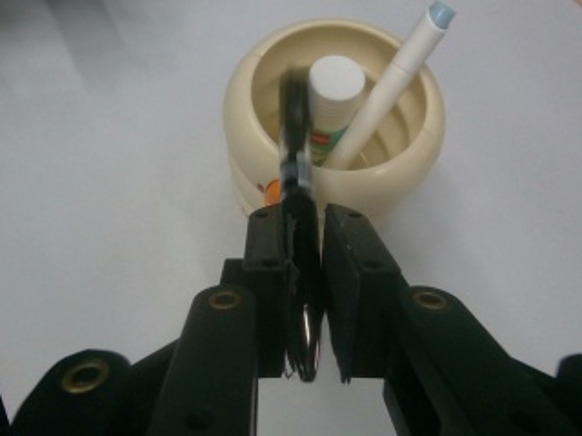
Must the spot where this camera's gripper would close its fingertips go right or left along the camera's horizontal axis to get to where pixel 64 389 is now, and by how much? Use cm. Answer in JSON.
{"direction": "left", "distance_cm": 3.3}

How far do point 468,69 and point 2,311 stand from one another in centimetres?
36.2

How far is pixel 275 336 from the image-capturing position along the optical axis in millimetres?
79

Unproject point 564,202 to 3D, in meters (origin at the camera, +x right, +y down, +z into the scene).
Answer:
(0.184, -0.010, 0.278)

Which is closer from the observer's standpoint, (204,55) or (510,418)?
(510,418)

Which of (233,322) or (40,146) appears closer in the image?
(233,322)

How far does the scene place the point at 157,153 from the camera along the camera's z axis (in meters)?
0.268

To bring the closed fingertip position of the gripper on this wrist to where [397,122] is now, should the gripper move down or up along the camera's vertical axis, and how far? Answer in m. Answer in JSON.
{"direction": "up", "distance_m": 0.054}

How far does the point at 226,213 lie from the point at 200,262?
3.6 cm

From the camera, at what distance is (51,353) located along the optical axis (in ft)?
0.723

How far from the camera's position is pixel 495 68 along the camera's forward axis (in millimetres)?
312

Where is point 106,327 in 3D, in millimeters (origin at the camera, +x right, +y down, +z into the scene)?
(-110, 65, 227)

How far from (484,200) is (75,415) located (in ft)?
0.907

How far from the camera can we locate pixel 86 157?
263 millimetres

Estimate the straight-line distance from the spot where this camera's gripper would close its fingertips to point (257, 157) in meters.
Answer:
0.065

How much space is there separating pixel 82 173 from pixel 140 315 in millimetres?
106

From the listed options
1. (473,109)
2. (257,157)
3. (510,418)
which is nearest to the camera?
(510,418)

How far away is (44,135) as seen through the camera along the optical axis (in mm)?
266

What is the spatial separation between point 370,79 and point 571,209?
17.9cm

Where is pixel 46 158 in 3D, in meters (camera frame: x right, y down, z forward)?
(-0.168, -0.041, 0.260)

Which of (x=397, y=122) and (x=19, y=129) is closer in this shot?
(x=397, y=122)

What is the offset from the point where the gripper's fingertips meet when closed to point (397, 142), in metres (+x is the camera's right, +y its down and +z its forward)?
(0.051, -0.044, 0.086)

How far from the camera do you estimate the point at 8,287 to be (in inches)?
9.06

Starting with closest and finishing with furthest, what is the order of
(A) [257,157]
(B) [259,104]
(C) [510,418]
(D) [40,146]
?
(C) [510,418] → (A) [257,157] → (B) [259,104] → (D) [40,146]

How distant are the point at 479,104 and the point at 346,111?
0.544 ft

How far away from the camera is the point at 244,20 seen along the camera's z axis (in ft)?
1.025

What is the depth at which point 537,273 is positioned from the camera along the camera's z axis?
0.850 ft
